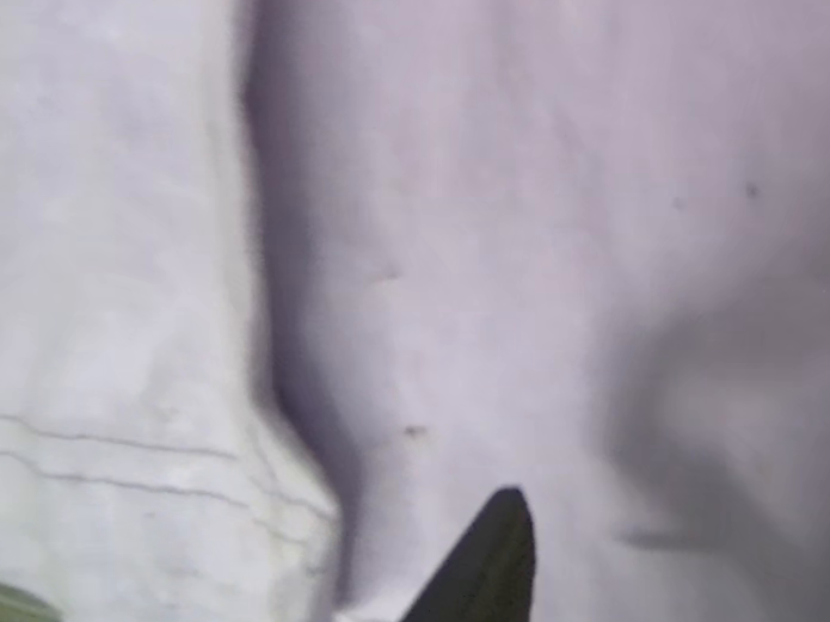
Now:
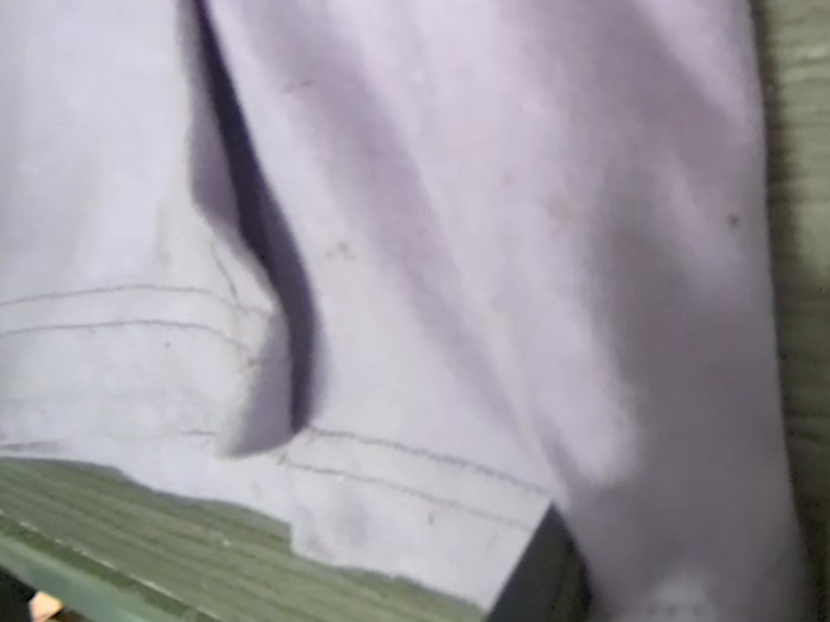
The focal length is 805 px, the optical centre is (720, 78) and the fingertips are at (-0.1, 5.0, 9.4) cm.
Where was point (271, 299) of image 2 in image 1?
[328, 498]
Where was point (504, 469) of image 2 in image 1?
out of view
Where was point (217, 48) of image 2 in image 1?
[285, 223]
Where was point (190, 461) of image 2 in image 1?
out of view
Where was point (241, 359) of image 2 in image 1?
[286, 556]
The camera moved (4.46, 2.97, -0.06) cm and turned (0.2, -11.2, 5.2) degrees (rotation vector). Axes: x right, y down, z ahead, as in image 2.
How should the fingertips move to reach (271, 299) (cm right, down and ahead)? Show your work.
Match in image 1: (328, 498)
Lens distortion: small
With the camera's turn undone = (328, 498) rotated by (-0.2, 11.2, -5.2) degrees = (543, 498)
Shift in x = 543 - 271 = 272 px
Pixels from centre = 543 - 720 = -177 px
Depth = (focal length * move right - pixels from centre * move ahead) / shift = (805 * 4.46 - (-177) * (-0.06)) / 272 = (3590.3 - 10.62) / 272 = 3579.68 / 272 = 13.2 cm
Right of the camera ≈ -7.3 cm
Down from the camera ≈ 3.4 cm
Offset = (right, down, depth) - fingertips = (-7.3, 3.4, 13.2) - (-0.1, 5.0, 9.4) = (-7.2, -1.6, 3.8) cm
Between the fingers? no
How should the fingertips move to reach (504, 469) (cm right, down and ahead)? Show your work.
Match in image 1: out of view, so can't triangulate
Depth ≈ 10.8 cm
Right of the camera ≈ -2.9 cm
Down from the camera ≈ 4.9 cm
Offset = (right, down, depth) - fingertips = (-2.9, 4.9, 10.8) - (-0.1, 5.0, 9.4) = (-2.8, -0.1, 1.4) cm
Between the fingers? maybe
